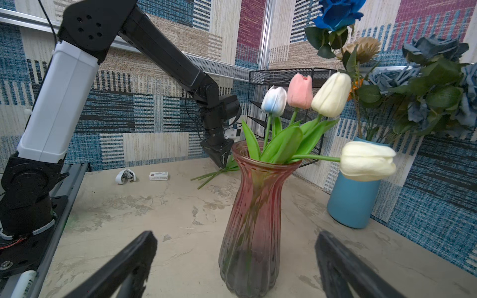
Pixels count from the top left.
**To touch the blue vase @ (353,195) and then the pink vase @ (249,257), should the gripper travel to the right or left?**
Left.

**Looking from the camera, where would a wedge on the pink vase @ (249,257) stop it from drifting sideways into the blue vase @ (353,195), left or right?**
Right.

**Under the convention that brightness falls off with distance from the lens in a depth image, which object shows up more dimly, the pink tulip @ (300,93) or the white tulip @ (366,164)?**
The pink tulip.

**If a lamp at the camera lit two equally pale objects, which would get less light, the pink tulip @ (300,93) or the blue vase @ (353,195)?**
The blue vase.

